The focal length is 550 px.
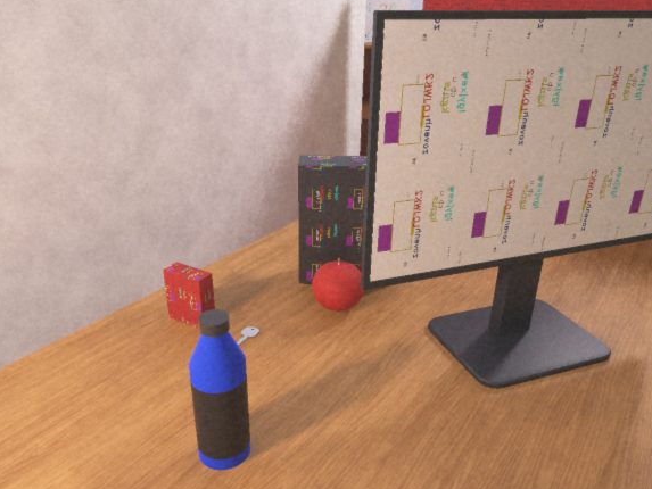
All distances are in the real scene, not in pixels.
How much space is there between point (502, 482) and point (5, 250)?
0.825m

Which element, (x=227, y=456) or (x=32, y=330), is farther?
(x=32, y=330)

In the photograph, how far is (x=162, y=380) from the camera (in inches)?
28.42

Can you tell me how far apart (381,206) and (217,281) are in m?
0.435

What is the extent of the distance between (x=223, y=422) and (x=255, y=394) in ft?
0.458

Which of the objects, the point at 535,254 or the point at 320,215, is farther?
the point at 320,215

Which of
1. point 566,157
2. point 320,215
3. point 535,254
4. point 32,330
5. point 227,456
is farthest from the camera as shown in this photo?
point 32,330

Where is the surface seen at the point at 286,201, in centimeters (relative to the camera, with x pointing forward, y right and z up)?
(151.7, -11.0, 11.8)

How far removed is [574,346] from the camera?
78.9 cm

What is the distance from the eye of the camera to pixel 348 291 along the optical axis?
0.843 metres

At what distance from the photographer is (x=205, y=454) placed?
585 millimetres

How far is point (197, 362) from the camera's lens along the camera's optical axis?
54.3cm

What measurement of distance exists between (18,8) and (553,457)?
96.0 centimetres

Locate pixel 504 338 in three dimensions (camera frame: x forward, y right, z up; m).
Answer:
(0.805, 0.262, -0.137)

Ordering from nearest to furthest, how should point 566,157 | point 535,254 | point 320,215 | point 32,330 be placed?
point 566,157
point 535,254
point 320,215
point 32,330

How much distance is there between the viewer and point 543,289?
3.148 ft

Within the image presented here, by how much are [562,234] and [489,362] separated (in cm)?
20.1

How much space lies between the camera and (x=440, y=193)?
0.655 meters

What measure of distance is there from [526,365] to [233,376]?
417mm

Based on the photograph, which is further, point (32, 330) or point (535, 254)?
point (32, 330)

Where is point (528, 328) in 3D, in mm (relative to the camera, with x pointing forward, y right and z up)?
(823, 303, -125)

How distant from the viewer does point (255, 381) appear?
723mm

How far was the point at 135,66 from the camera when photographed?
40.27 inches
